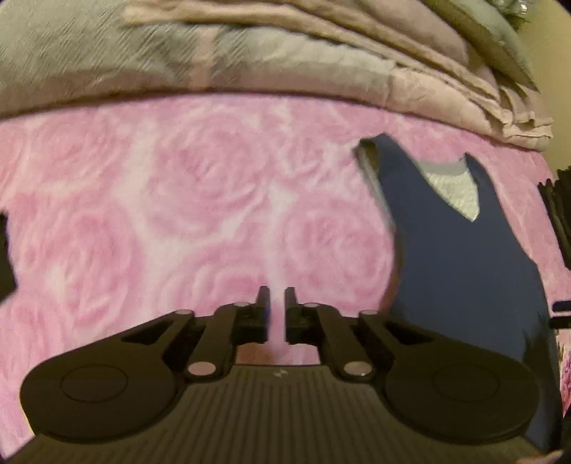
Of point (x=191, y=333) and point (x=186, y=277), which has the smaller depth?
point (x=191, y=333)
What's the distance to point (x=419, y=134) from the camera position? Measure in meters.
0.360 m
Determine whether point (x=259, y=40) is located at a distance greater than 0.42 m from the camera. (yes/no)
no
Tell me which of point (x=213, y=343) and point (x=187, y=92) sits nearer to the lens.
point (x=213, y=343)
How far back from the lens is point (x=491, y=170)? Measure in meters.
0.413 m
